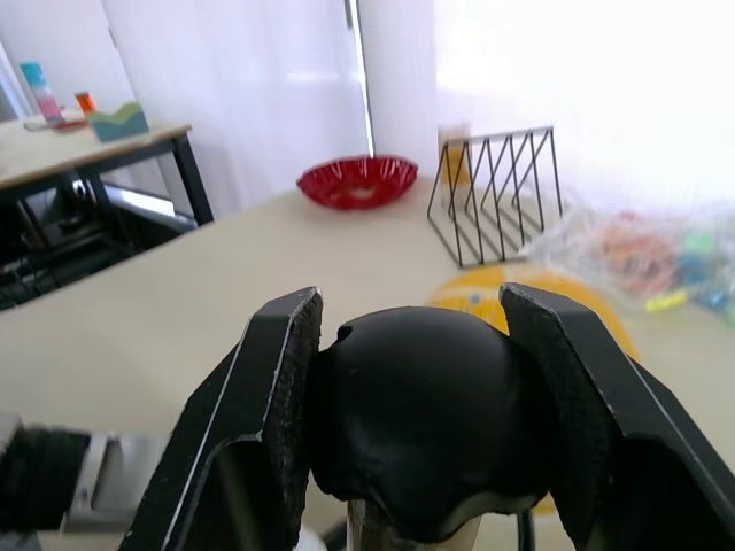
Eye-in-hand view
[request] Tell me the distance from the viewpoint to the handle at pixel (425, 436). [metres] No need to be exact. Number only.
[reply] 0.06
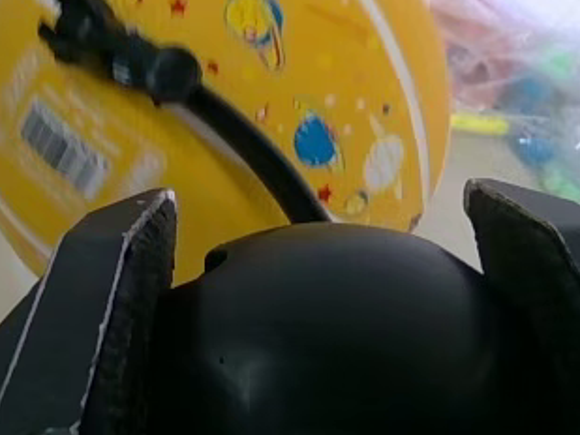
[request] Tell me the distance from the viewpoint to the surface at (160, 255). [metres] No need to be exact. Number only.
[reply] 0.09
